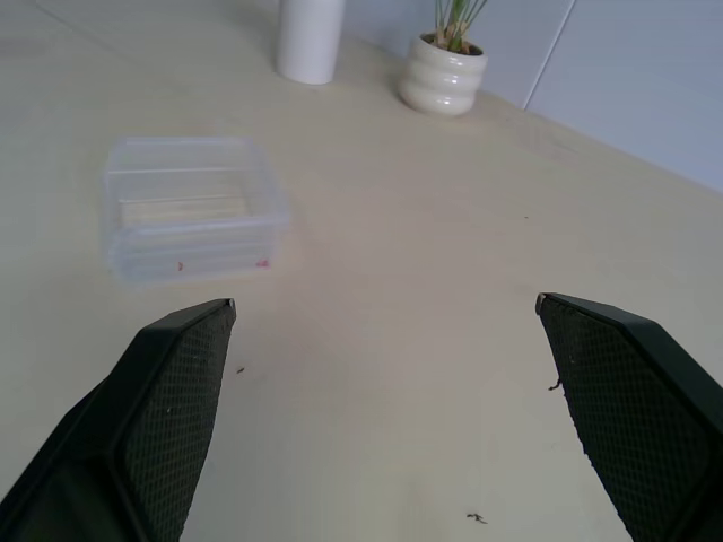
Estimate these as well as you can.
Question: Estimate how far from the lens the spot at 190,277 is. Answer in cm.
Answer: The estimated depth of the spot at 190,277 from the camera is 28.4 cm.

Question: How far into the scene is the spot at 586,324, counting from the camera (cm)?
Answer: From the viewpoint of this photo, the spot at 586,324 is 8.4 cm away.

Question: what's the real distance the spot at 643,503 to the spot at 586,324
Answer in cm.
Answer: The actual distance between the spot at 643,503 and the spot at 586,324 is close to 3.0 cm.

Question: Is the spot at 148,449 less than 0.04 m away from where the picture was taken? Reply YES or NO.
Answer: NO

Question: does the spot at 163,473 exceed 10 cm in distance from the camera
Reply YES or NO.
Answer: NO

